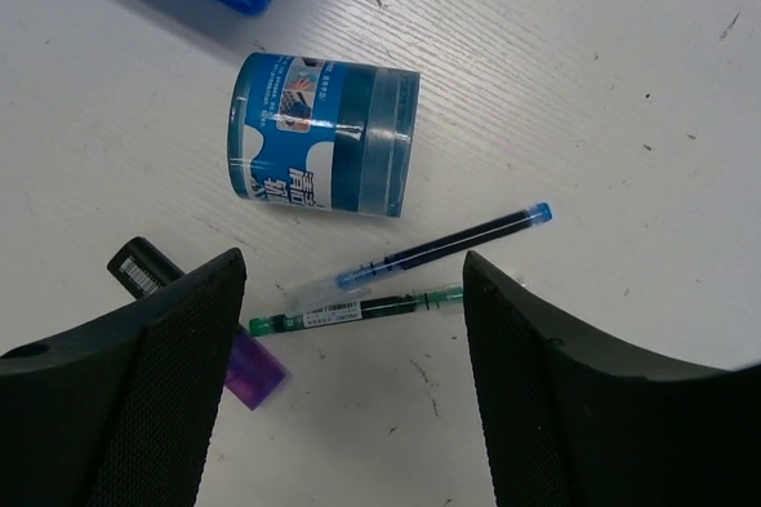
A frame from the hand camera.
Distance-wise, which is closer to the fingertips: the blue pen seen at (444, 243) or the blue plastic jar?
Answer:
the blue plastic jar
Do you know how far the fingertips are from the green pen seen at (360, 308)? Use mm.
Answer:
roughly 113 millimetres
